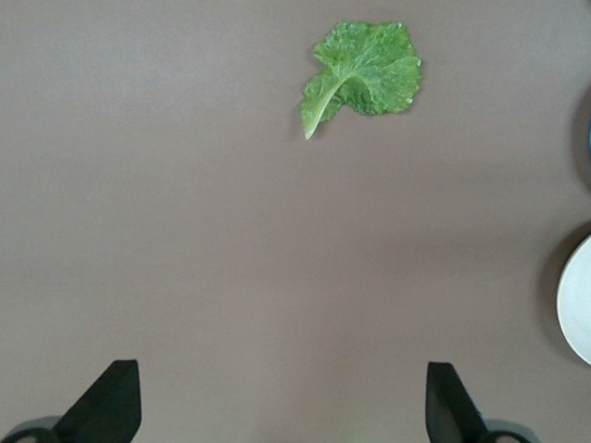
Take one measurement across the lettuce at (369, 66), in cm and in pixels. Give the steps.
Real span ≈ 13.8 cm
Endpoints: (306, 86), (416, 53)
Apparent span = √((416 - 306)² + (86 - 53)²) = 115 px
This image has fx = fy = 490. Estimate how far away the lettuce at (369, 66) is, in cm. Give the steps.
Distance from the camera = focal length × real span / apparent span = 490 × 13.8 / 115 = 58.8 cm
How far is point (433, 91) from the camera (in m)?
0.601
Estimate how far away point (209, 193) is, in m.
0.630
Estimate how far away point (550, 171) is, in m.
0.617
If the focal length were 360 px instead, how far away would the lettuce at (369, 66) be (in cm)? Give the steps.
Distance from the camera = focal length × real span / apparent span = 360 × 13.8 / 115 = 43.2 cm
